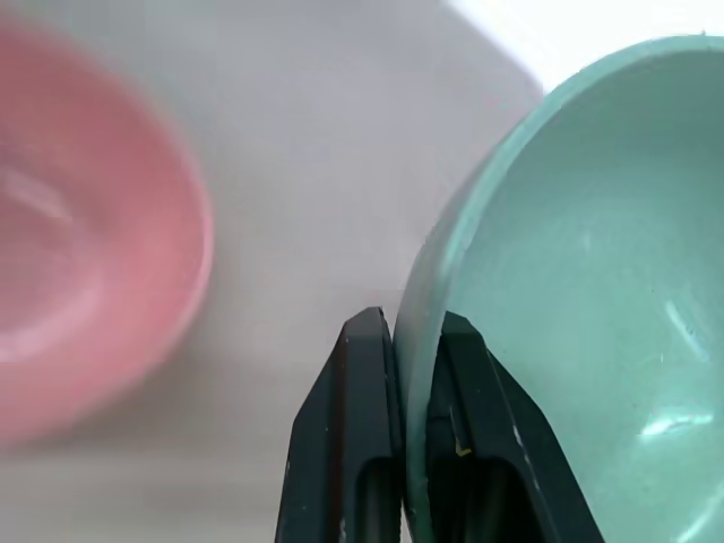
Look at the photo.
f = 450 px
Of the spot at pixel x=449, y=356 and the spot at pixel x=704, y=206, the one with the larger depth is the spot at pixel x=704, y=206.
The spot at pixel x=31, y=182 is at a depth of 0.176 meters.
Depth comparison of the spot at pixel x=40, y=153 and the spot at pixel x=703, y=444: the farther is the spot at pixel x=40, y=153.
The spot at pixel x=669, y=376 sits 0.131 meters from the camera.
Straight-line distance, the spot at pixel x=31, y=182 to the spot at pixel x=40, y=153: 0.014 meters.
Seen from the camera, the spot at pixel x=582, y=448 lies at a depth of 0.124 meters.
